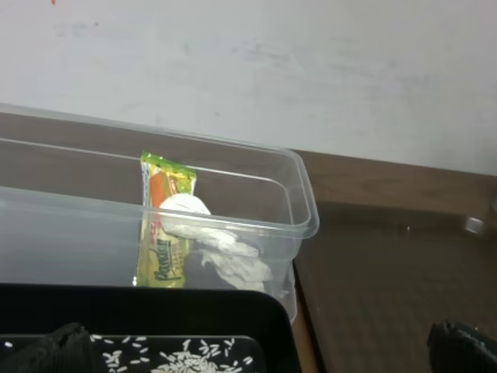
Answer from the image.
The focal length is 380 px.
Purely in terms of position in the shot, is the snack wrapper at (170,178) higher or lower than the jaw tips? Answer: Higher
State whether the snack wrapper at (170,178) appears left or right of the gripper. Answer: Left
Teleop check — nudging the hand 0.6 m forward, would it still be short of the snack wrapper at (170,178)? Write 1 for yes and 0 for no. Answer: 0
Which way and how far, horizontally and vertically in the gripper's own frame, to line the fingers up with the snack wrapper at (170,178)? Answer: 0.081 m to the left / 0.054 m down
